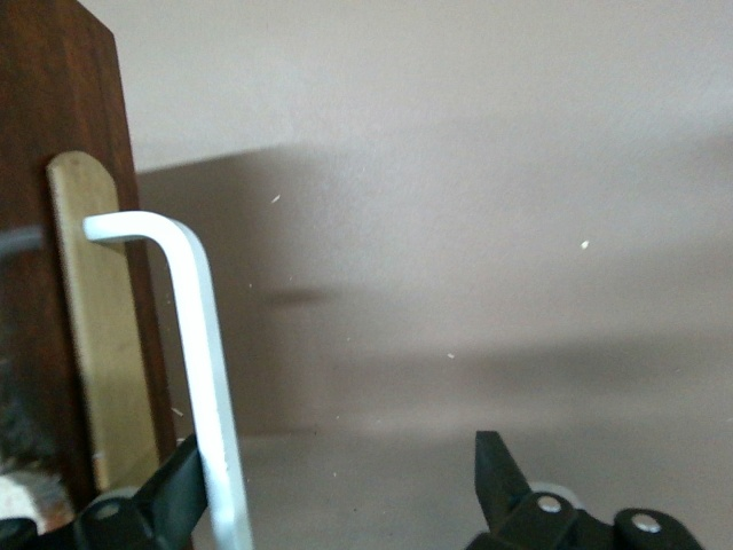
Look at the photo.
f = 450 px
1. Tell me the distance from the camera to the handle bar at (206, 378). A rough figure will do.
130 mm
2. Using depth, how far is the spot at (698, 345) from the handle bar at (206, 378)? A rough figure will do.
267 mm
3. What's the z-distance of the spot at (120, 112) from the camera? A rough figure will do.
162 mm
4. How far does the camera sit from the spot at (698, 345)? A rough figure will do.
253 mm
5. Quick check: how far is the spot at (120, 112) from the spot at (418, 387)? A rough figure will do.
209 mm
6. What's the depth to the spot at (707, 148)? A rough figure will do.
249 mm
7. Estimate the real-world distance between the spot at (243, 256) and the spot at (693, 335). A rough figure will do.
272 mm
